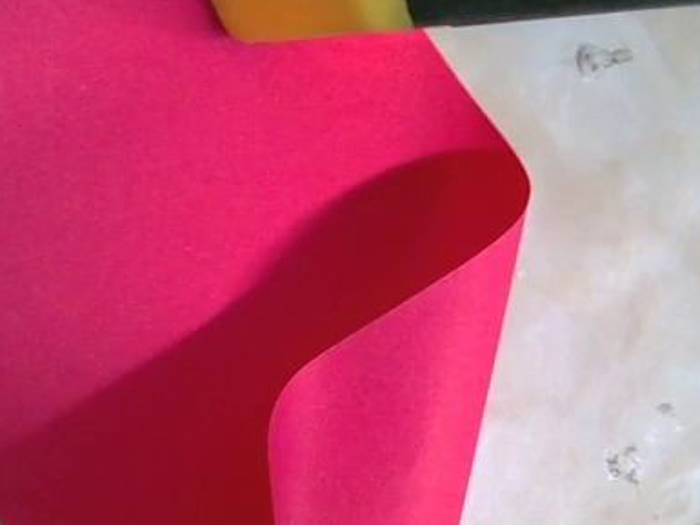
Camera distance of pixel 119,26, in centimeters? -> 10.0 cm.
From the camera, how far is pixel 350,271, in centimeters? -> 11.3 cm.
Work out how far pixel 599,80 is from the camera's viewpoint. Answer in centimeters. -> 14.6 cm.
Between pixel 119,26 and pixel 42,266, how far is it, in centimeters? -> 3.5 cm.
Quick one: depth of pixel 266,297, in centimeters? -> 10.8 cm.
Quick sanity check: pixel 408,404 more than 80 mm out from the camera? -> Yes.
